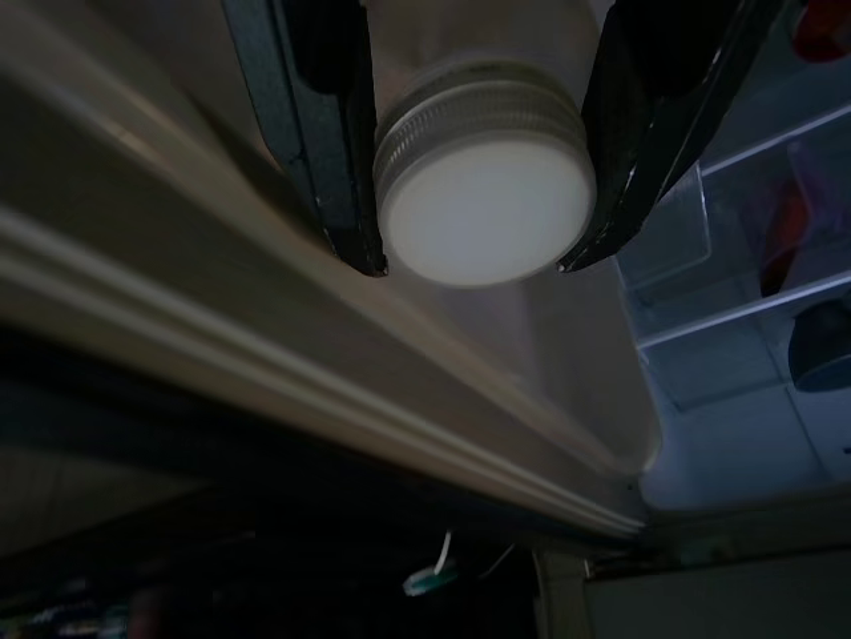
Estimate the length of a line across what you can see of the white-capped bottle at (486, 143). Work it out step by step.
Actual size ≈ 3.2 cm
Edge pixels: (376, 143), (584, 143)
Apparent size = 584 - 376 = 208 px
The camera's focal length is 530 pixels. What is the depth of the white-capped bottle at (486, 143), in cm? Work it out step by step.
Distance from the camera = focal length × actual size / apparent size = 530 × 3.2 / 208 = 8.2 cm
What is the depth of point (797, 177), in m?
0.533
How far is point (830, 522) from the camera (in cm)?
28.0
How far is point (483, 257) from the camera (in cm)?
9.1
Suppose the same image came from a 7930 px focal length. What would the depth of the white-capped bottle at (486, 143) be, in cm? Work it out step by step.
Distance from the camera = focal length × actual size / apparent size = 7930 × 3.2 / 208 = 122.0 cm
